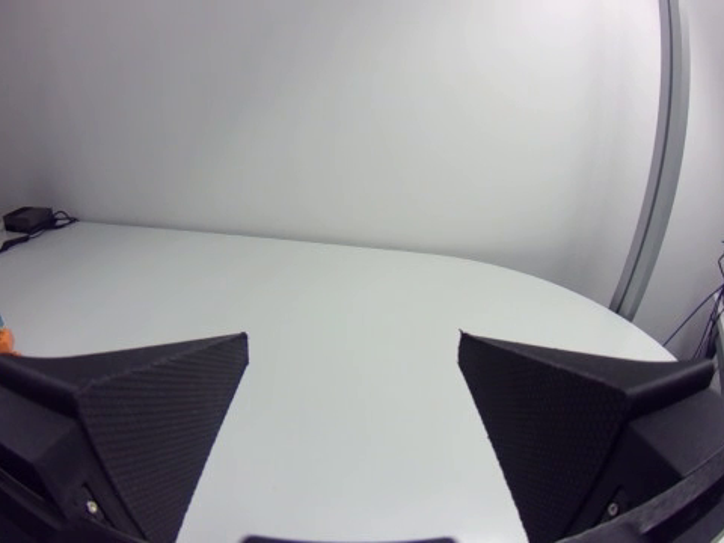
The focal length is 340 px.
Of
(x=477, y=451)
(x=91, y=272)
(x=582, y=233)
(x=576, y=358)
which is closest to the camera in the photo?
(x=576, y=358)

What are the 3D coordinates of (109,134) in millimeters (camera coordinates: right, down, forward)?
(-714, -375, 719)

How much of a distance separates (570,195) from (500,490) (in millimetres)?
707

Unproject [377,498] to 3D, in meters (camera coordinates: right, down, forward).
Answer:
(0.015, 0.209, 0.266)

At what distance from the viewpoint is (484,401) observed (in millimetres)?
92

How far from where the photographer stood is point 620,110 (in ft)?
1.965

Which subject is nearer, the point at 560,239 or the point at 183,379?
the point at 183,379

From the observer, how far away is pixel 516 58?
0.587 m

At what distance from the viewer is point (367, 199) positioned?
2.516 ft

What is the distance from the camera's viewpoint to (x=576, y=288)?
0.828m

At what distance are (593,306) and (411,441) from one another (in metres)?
0.523

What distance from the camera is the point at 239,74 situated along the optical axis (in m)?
0.648

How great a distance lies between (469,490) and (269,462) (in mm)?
196

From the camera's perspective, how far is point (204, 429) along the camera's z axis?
0.081 meters

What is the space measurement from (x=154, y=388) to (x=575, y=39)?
2.981 feet

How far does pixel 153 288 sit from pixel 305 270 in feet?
0.986

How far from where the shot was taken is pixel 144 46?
60.6cm

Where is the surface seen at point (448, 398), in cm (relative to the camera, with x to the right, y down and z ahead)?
(10.5, 15.6, 39.0)

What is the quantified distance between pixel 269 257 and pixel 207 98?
410mm

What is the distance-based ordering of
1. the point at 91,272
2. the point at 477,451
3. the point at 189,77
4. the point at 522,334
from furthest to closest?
1. the point at 189,77
2. the point at 91,272
3. the point at 522,334
4. the point at 477,451

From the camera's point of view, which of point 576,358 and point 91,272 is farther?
point 91,272

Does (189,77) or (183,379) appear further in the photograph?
(189,77)

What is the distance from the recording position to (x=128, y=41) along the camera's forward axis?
0.596m
